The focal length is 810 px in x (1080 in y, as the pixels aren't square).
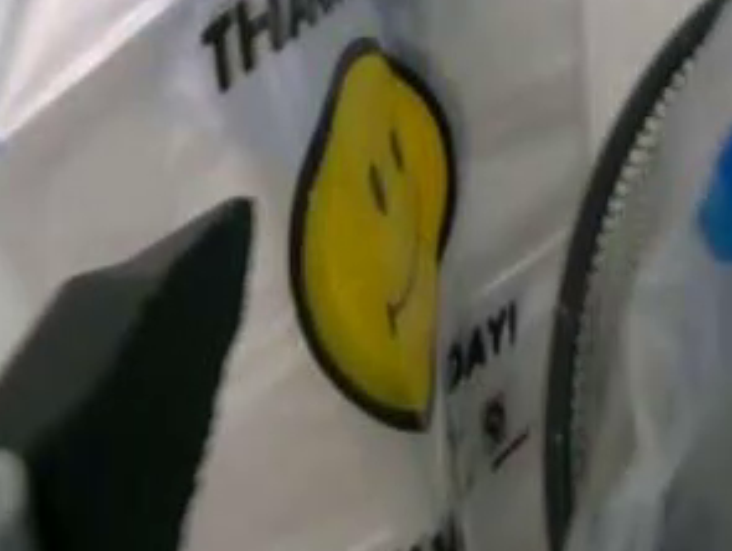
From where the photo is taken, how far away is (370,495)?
0.308 meters

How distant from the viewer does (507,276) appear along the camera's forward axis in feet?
1.408

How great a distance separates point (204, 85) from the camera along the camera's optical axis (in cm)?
28.9

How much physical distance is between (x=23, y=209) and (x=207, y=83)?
0.246ft

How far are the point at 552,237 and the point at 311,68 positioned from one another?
198 mm

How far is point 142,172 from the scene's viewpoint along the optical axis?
30.0cm

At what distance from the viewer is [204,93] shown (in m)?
0.290

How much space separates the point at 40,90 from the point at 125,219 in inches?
1.70

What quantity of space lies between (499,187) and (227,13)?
18.3 centimetres

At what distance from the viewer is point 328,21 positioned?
0.311 meters

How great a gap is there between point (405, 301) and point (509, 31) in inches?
5.33

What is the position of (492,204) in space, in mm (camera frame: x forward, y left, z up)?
(417, -67, 27)

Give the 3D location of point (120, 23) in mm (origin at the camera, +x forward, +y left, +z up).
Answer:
(286, 83, 65)

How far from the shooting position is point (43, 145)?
11.64 inches

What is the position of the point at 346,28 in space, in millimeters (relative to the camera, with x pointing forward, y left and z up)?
(325, 7, 74)

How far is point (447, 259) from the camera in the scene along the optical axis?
1.335 feet

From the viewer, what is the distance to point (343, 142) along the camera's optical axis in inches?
11.78

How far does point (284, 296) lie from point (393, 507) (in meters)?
0.073
